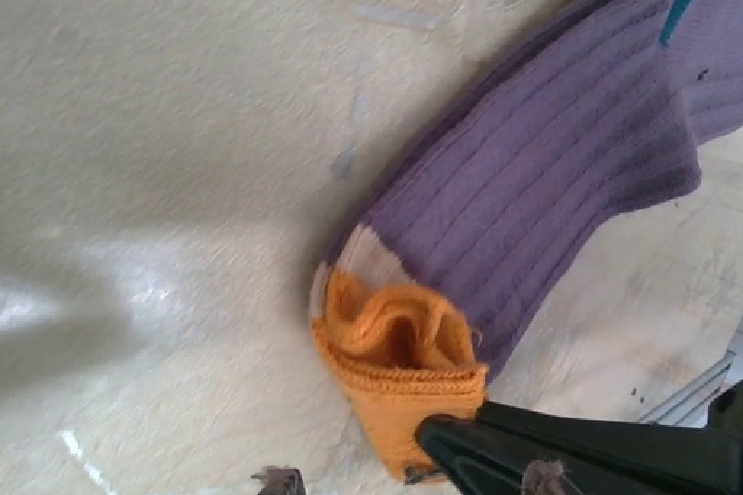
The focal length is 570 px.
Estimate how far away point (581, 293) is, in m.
0.25
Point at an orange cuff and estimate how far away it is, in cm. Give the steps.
Position in the image: (398, 346)
Edges: (346, 391), (466, 323)
Size in pixels = sqrt((466 - 346)^2 + (391 - 323)^2) = 138 px
Actual size: about 3.2 cm
Distance = focal length * actual size / size in pixels = 570 * 3.2 / 138 = 13.2 cm
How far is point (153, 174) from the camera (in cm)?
9.6
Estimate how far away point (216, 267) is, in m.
0.11
